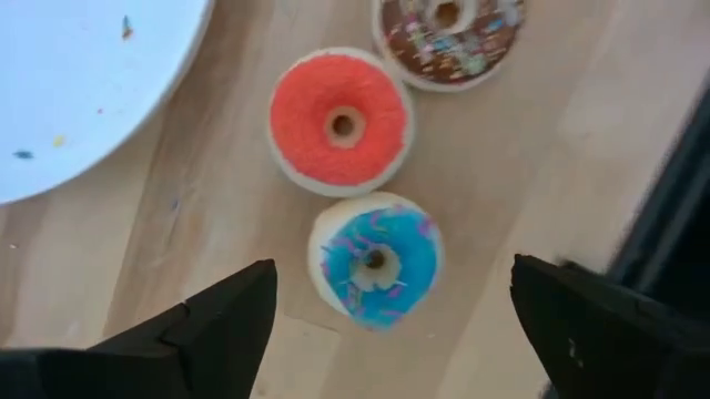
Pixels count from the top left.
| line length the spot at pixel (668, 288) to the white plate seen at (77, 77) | 9 in. |
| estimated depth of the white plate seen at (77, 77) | 5 in. |
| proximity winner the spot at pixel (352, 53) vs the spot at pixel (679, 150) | The spot at pixel (352, 53). |
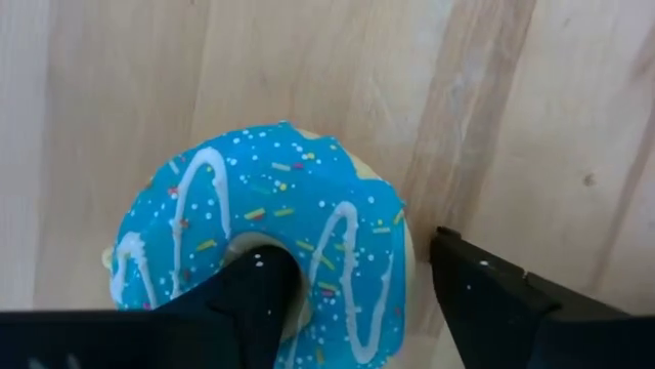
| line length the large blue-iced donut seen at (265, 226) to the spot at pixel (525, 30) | 4 in. |
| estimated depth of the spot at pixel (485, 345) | 3 in. |
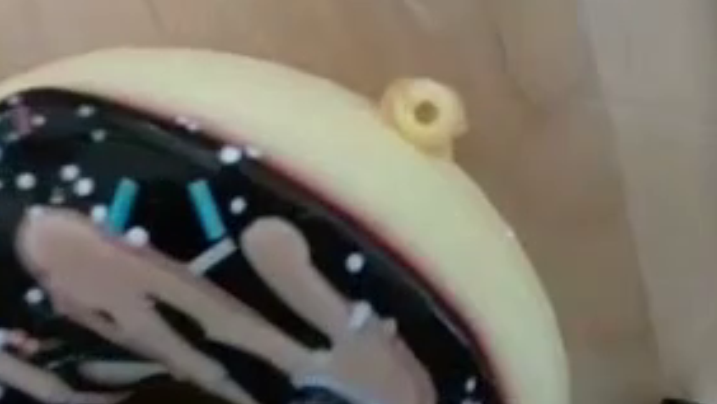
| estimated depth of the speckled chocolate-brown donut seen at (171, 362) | 3 in. |
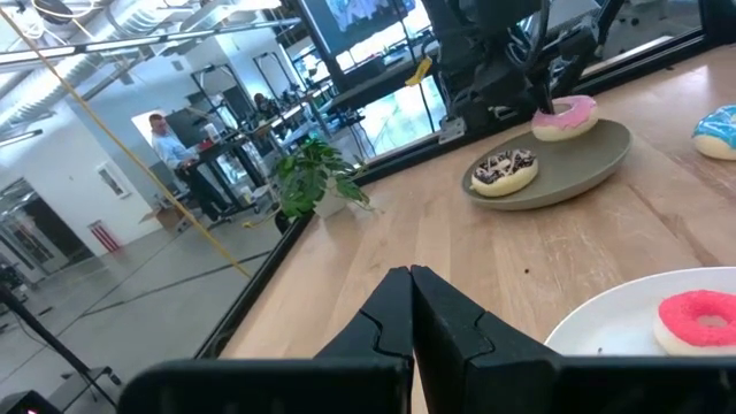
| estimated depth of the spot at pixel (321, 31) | 43 in. |
